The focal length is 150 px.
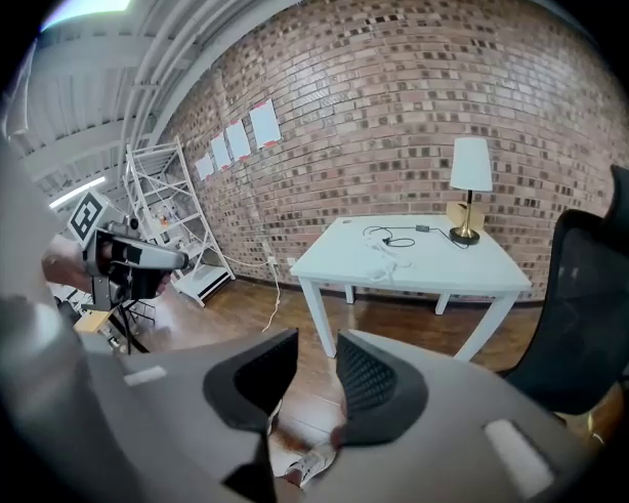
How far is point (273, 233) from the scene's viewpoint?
52.99 inches

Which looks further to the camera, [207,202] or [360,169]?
[207,202]

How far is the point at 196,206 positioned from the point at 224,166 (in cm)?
76.8

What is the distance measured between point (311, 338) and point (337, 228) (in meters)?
0.834

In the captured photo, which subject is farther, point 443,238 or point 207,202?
point 207,202

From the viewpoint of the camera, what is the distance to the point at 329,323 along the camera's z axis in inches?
46.21

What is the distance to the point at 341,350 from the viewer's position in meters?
0.099

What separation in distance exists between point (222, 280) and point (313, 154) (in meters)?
1.940

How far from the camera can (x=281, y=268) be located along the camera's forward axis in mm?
1542

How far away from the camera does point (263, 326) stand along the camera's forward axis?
4.227 feet

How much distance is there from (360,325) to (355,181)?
1012mm

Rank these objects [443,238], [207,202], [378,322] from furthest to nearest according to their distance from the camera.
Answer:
[207,202], [378,322], [443,238]

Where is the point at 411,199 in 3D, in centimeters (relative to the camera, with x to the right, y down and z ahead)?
(54.8, -29.8, 76.8)

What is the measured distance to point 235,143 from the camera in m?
1.037

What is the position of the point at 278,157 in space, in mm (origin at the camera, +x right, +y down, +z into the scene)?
(-255, -657, 971)

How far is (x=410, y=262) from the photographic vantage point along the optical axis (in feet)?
1.432

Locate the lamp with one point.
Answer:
(469,166)

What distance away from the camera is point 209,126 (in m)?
1.031
